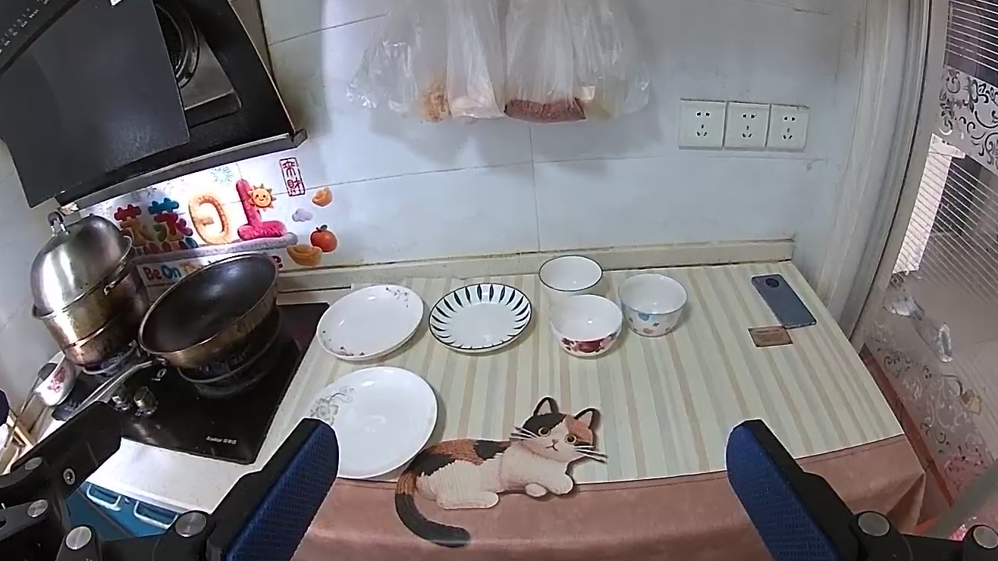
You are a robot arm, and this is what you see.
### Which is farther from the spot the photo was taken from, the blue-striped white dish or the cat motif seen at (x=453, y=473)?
the blue-striped white dish

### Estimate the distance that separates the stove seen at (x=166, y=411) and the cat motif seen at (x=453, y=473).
59 cm

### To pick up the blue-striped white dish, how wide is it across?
18 cm

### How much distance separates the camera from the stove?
67 cm

